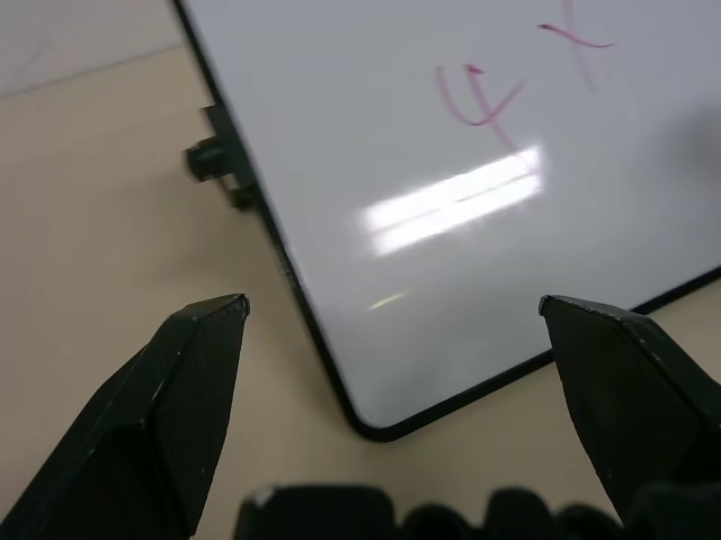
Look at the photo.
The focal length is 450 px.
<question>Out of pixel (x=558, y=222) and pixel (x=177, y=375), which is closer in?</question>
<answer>pixel (x=177, y=375)</answer>
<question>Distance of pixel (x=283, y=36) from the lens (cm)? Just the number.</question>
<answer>16.7</answer>
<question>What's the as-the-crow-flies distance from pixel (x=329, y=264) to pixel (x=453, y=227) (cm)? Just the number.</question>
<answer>4.7</answer>
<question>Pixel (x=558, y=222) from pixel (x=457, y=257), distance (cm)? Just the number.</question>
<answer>4.3</answer>
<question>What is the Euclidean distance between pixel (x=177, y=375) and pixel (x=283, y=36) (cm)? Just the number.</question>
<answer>14.6</answer>
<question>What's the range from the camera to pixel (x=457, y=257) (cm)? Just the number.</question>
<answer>16.2</answer>
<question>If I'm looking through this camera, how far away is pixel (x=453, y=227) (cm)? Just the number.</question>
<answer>16.4</answer>
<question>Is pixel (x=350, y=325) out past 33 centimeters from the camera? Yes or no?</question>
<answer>No.</answer>
